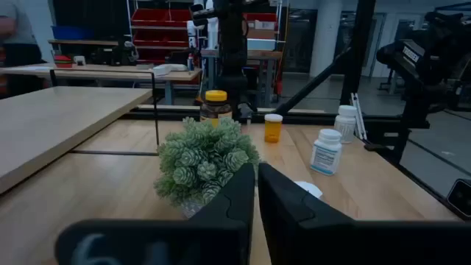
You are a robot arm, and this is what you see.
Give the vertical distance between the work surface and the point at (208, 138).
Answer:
Its height is 12.6 centimeters.
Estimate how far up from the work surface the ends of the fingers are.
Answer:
The drop is 18.9 centimeters.
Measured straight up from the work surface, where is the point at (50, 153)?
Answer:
It's 14.6 centimeters up.
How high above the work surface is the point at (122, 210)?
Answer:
Its height is 0.0 centimeters.
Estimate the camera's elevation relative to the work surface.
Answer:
The camera is at 24.7 centimeters.
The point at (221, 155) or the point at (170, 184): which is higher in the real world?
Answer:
It's the point at (221, 155).
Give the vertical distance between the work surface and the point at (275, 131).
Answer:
Its height is 2.9 centimeters.
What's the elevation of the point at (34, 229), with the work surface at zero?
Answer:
Its height is 0.0 centimeters.
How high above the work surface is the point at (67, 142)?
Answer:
Its height is 14.6 centimeters.
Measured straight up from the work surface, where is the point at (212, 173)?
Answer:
It's 10.8 centimeters up.
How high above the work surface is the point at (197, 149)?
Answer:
It's 12.3 centimeters up.
